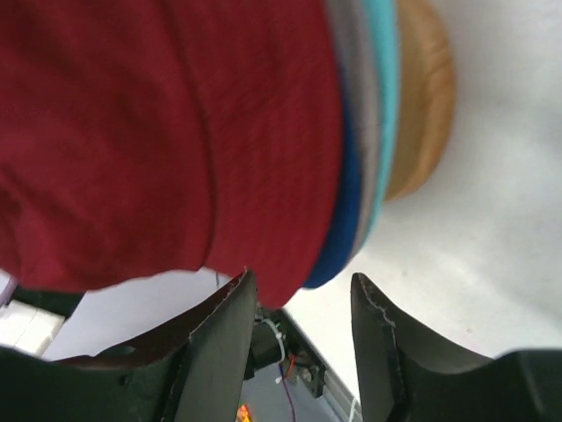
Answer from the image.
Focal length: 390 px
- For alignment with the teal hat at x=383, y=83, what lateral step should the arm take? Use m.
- 0.033 m right
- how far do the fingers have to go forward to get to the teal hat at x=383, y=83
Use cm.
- 7.2 cm
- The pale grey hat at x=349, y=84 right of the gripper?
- Yep
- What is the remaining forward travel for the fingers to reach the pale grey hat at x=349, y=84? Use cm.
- 6.8 cm
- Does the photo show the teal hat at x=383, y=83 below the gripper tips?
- Nope
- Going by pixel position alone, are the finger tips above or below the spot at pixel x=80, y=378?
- Above
